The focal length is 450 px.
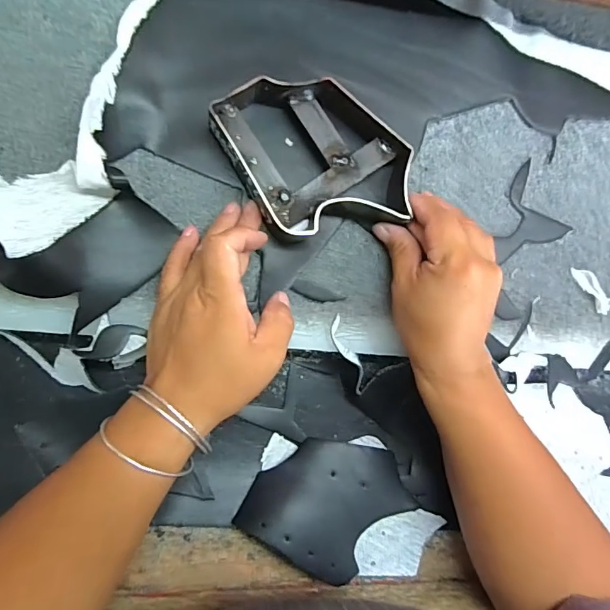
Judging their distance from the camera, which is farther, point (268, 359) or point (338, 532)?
point (338, 532)

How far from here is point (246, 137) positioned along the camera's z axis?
12.66 inches

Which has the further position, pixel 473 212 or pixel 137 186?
pixel 473 212

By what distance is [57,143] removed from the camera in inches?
12.39

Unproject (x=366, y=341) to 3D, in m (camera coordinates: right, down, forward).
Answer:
(0.048, 0.029, 0.356)

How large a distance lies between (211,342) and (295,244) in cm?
11.4

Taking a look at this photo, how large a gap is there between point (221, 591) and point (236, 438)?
0.376ft

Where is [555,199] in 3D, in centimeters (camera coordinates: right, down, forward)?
(21.5, -9.1, 39.1)

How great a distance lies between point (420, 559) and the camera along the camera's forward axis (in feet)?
1.193

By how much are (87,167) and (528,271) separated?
0.347 meters

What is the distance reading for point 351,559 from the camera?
347 millimetres

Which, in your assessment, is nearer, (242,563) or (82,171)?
(82,171)

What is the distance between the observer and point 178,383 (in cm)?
27.1

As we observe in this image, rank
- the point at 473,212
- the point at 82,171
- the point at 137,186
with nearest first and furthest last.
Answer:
the point at 82,171
the point at 137,186
the point at 473,212

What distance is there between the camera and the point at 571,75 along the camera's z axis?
15.60 inches

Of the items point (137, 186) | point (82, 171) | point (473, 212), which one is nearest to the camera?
point (82, 171)

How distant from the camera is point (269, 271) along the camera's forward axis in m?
0.341

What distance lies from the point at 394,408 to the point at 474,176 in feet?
0.681

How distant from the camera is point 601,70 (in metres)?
0.396

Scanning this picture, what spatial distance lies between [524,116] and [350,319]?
230 mm

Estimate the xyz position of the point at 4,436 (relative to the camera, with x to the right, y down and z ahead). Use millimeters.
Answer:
(-229, 100, 336)

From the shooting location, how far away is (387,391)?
38.8cm

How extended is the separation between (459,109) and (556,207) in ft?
0.387
